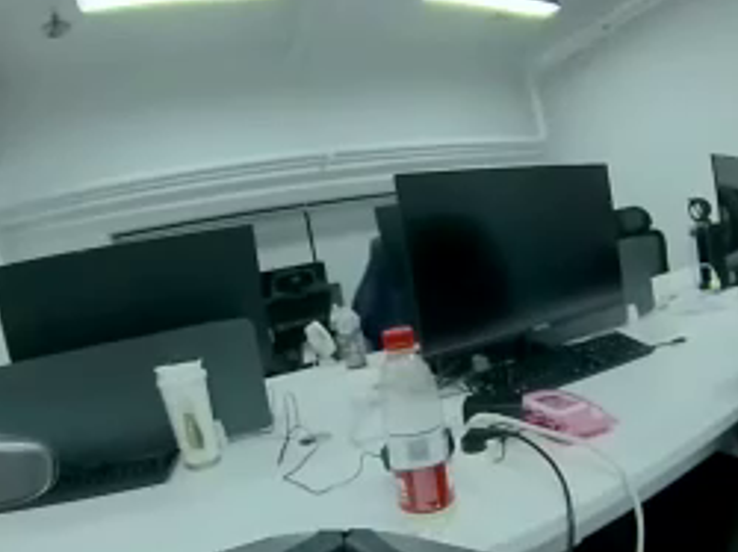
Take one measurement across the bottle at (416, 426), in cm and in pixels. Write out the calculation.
Physical span ~ 19.0 cm
Opposite edges: (406, 330), (425, 512)
Apparent span = sqrt((425 - 406)**2 + (512 - 330)**2) = 183 px
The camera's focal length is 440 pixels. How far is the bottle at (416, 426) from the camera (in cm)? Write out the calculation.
Distance = focal length * physical span / apparent span = 440 * 19.0 / 183 = 45.7 cm
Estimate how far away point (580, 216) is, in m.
0.982
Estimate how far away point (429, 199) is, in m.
0.832
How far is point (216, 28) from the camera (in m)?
3.175
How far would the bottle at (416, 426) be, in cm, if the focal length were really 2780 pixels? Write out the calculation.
Distance = focal length * physical span / apparent span = 2780 * 19.0 / 183 = 288.6 cm
